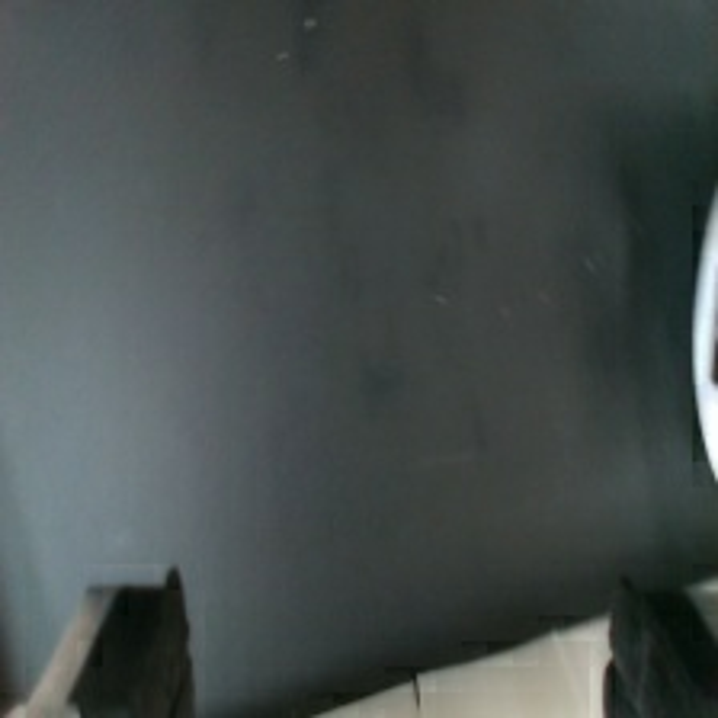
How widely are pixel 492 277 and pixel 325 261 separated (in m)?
0.05

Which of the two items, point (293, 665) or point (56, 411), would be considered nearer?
point (56, 411)

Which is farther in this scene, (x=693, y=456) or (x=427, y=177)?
(x=693, y=456)

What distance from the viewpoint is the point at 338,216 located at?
0.504 feet

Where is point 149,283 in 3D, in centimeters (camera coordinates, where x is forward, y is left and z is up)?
(15.5, 6.6, 1.2)

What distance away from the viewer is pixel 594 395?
0.17m

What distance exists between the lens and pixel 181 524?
17.0cm

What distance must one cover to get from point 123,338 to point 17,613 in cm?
7.0

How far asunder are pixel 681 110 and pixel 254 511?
5.95 inches

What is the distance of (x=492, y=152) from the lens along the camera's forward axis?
15.2 centimetres

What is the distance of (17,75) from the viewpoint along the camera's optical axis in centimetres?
14.3

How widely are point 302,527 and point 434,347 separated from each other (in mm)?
56

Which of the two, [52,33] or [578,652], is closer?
[52,33]

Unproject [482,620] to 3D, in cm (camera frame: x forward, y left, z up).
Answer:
(18.1, -4.2, -5.4)

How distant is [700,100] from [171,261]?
0.16m

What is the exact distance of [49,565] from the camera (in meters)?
0.17

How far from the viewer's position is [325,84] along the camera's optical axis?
147 millimetres

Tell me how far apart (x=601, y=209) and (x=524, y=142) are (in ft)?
0.09

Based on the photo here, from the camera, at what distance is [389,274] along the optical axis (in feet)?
0.52

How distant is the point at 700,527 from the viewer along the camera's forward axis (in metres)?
0.18

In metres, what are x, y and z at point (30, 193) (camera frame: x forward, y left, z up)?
(0.149, 0.098, 0.026)
